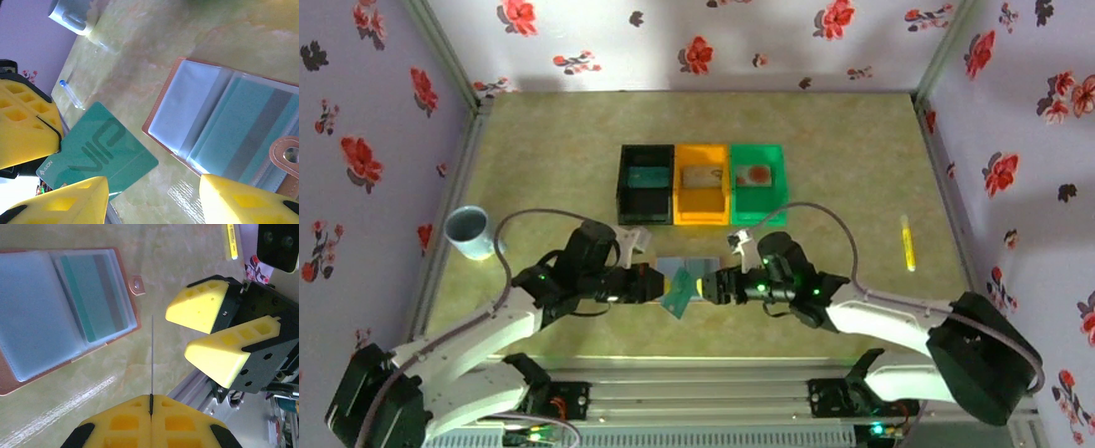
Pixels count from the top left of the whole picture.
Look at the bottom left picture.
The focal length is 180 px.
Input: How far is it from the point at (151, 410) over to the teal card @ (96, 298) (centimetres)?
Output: 14.7
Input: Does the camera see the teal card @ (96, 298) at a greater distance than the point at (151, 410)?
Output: yes
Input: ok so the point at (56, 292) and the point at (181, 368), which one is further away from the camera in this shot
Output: point at (181, 368)
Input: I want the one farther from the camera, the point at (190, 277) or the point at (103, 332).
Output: point at (190, 277)
